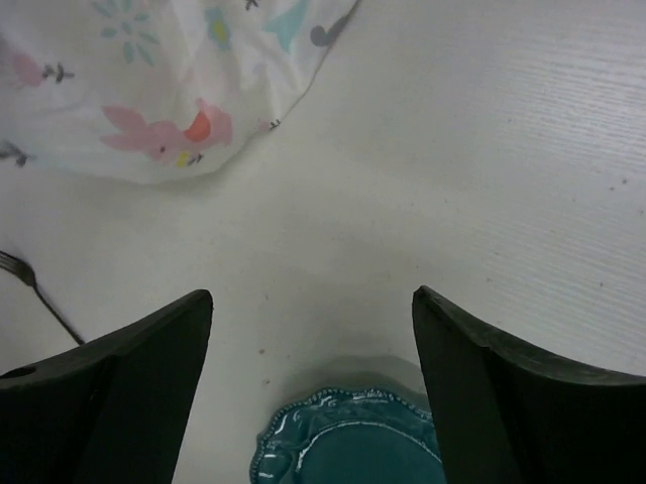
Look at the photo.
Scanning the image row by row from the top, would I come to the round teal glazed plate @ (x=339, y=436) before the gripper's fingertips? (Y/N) N
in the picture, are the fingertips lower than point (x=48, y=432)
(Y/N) N
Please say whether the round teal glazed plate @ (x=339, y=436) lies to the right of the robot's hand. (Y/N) Y
